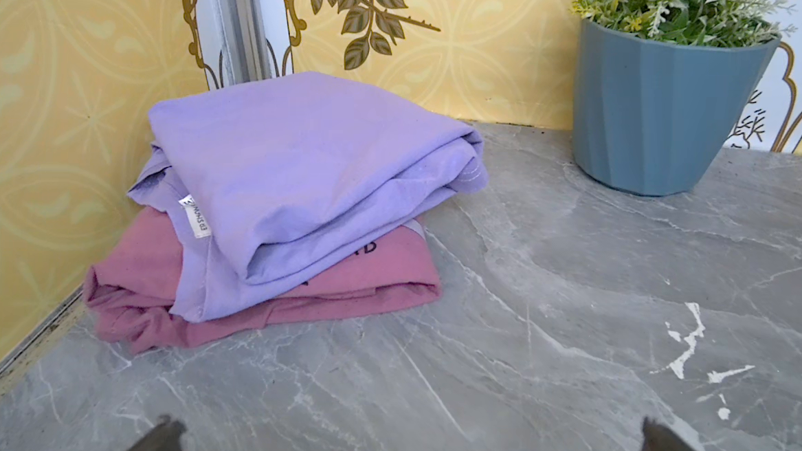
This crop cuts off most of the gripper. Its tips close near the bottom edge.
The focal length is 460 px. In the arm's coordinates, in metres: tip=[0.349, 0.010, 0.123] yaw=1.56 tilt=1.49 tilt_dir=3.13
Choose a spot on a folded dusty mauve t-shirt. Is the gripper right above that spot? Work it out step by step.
Folded dusty mauve t-shirt: pixel (345, 300)
Spot straight below the gripper: below the picture
Offset right in the picture: about -0.035 m
Offset up in the picture: about 0.156 m
Picture right, in the arm's axes = (cos(yaw), sin(yaw)) = (cos(1.56), sin(1.56)) = (0.011, 1.000)
Picture up, in the arm's axes = (-sin(yaw), cos(yaw)) = (-1.000, 0.011)
Move = offset right * picture right + offset up * picture up = -0.035 * (0.011, 1.000) + 0.156 * (-1.000, 0.011) = (-0.156, -0.033) m
New position = tip + move = (0.349, 0.010) + (-0.156, -0.033) = (0.193, -0.023) m
Length of the move = sqrt((-0.156)^2 + (-0.033)^2) = 0.159 m
Lined up (within 0.02 m)? 0.159 >= 0.02, so no
